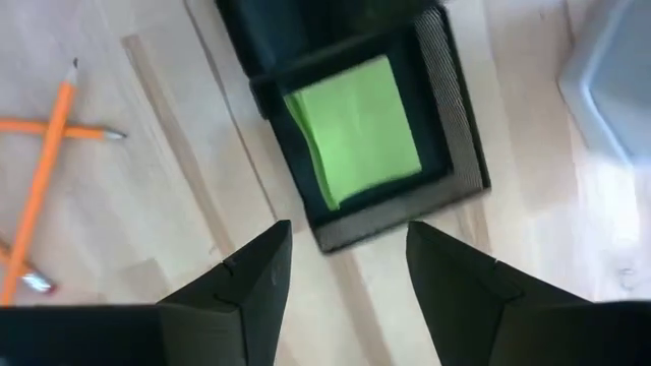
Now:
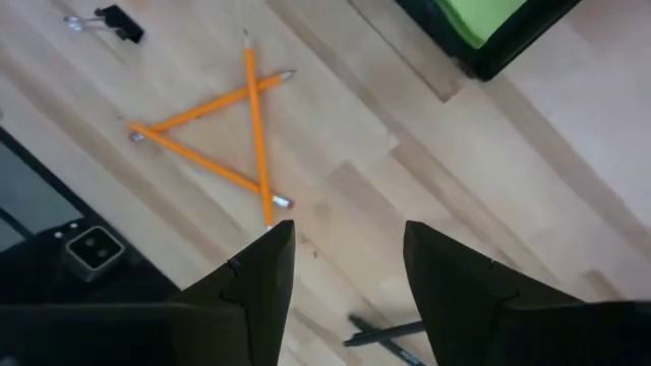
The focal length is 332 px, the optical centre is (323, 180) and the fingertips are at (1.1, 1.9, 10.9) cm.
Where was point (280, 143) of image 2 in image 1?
[72, 213]
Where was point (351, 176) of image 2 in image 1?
[152, 277]
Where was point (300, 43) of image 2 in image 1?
[147, 108]
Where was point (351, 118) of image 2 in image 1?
[177, 215]
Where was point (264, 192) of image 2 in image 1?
[15, 263]
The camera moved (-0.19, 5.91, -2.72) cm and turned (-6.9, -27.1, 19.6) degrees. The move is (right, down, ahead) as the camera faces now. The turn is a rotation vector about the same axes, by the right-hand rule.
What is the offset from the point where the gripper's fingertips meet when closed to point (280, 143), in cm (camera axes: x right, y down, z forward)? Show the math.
Same point in image 1: (72, 213)
Lens distortion: small
Corrected for the turn = (72, 213) rotated by (6.9, 27.1, -19.6) degrees = (277, 213)
Parallax in y = 213 − 143 = 70 px
Pixels from centre = 213 − 180 = 33 px
Depth = (focal length × move down − pixels from centre × move ahead) / parallax = (332 × 5.91 − 33 × (-2.72)) / 70 = (1962.12 − (-89.76)) / 70 = 2051.88 / 70 = 29.3 cm
Right of the camera = (x − centre x) × depth / focal length = (280 − 323) × 29.3 / 332 = -3.8 cm
Down from the camera = (y − centre y) × depth / focal length = (143 − 180) × 29.3 / 332 = -3.3 cm
From the fingertips = (right, down, depth) − fingertips = (-3.8, -3.3, 29.3) − (1.1, 1.9, 10.9) = (-4.9, -5.2, 18.4) cm
Between the fingers? no
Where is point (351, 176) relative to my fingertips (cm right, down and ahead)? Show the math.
Same point in image 1: (152, 277)
Lens distortion: small
Corrected for the turn = (152, 277) rotated by (6.9, 27.1, -19.6) degrees = (352, 248)
Parallax in y = 248 − 176 = 72 px
Pixels from centre = 248 − 180 = 68 px
Depth = (focal length × move down − pixels from centre × move ahead) / parallax = (332 × 5.91 − 68 × (-2.72)) / 72 = (1962.12 − (-184.96)) / 72 = 2147.08 / 72 = 29.8 cm
Right of the camera = (x − centre x) × depth / focal length = (351 − 323) × 29.8 / 332 = 2.5 cm
Down from the camera = (y − centre y) × depth / focal length = (176 − 180) × 29.8 / 332 = -0.4 cm
From the fingertips = (right, down, depth) − fingertips = (2.5, -0.4, 29.8) − (1.1, 1.9, 10.9) = (1.4, -2.3, 18.9) cm
Between the fingers? no
